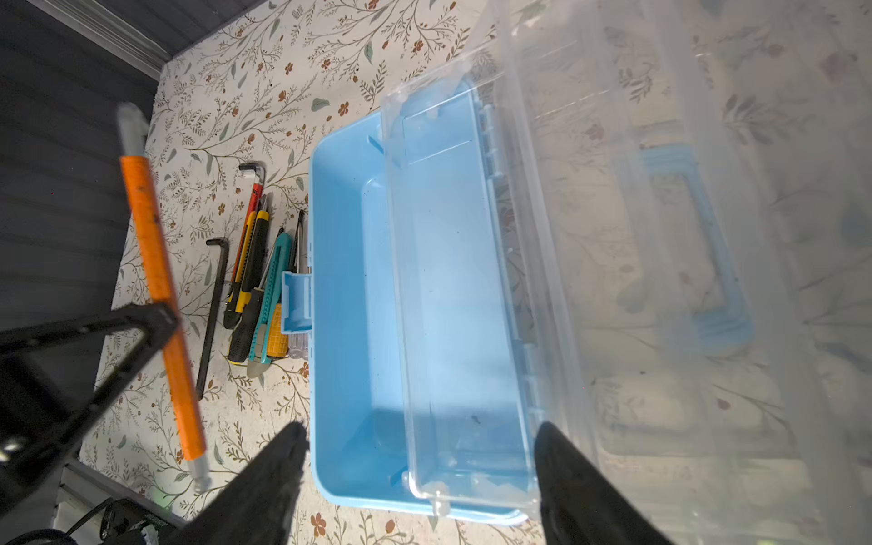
Is 770 mm more than the distance from the fingertips to the handle at pixel <240, 339>?
A. Yes
B. No
A. Yes
